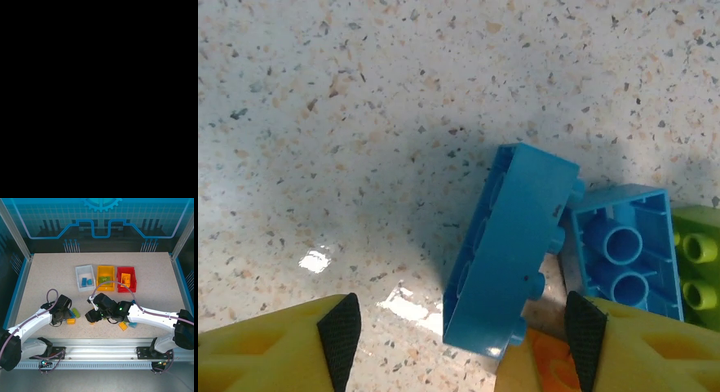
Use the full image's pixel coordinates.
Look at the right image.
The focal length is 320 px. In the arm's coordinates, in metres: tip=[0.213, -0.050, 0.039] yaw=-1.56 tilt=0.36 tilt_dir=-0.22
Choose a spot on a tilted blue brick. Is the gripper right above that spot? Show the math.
Tilted blue brick: pixel (504, 246)
Going straight down, the gripper lands at: (463, 312)
Error right in the image ≈ 0.011 m
Error up in the image ≈ 0.020 m
Image right, in the arm's axes = (cos(yaw), sin(yaw)) = (cos(-1.56), sin(-1.56)) = (0.011, -1.000)
Image up, in the arm's axes = (-sin(yaw), cos(yaw)) = (1.000, 0.011)
Move = error right · image right + error up · image up = 0.011 · (0.011, -1.000) + 0.020 · (1.000, 0.011) = (0.020, -0.011) m
Target = tip + move = (0.213, -0.050) + (0.020, -0.011) = (0.233, -0.061) m
Distance to move = √(0.020² + (-0.011)²) = 0.023 m
Lined up (within 0.02 m)? 0.023 ≥ 0.02, so no
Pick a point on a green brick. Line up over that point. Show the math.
Green brick: pixel (696, 265)
Going straight down, the gripper lands at: (463, 312)
Error right in the image ≈ 0.078 m
Error up in the image ≈ 0.009 m
Image right, in the arm's axes = (cos(yaw), sin(yaw)) = (cos(-1.56), sin(-1.56)) = (0.011, -1.000)
Image up, in the arm's axes = (-sin(yaw), cos(yaw)) = (1.000, 0.011)
Move = error right · image right + error up · image up = 0.078 · (0.011, -1.000) + 0.009 · (1.000, 0.011) = (0.010, -0.078) m
Target = tip + move = (0.213, -0.050) + (0.010, -0.078) = (0.223, -0.128) m
Distance to move = √(0.010² + (-0.078)²) = 0.079 m
Lined up before moving (within 0.02 m)? 0.079 ≥ 0.02, so no
